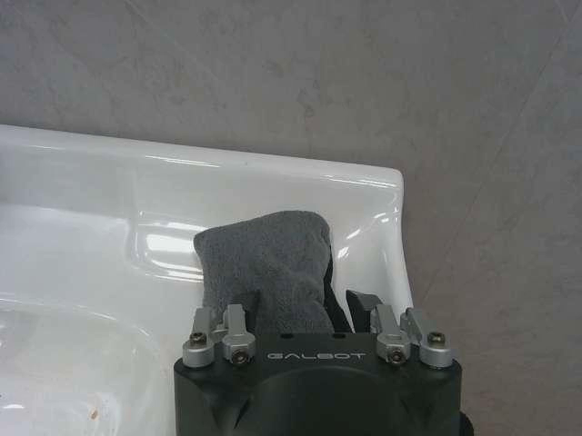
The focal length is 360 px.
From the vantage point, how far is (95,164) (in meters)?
0.29

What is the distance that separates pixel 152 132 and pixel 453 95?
0.24 m

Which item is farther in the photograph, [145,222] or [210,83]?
[145,222]

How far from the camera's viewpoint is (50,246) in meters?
0.29

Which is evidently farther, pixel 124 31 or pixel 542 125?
pixel 542 125

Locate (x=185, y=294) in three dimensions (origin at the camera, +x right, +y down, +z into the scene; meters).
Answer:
(-0.076, 0.056, 0.268)

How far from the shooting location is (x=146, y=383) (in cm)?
22.8

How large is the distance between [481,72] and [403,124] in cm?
6.2

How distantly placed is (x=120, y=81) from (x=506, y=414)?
73.9 centimetres

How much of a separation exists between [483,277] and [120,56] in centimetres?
40.3

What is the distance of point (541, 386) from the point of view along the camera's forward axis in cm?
52.2

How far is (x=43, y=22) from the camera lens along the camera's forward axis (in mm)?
244

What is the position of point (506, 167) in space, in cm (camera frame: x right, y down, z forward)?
(18.5, -4.5, 29.3)

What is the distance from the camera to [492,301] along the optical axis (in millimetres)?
407

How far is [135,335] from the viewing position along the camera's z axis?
9.74 inches

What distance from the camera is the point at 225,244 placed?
24.1 centimetres

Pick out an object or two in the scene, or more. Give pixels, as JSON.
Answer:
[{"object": "dark grey towel", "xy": [265, 264]}]

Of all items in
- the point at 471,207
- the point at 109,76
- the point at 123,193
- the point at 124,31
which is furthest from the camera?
the point at 471,207
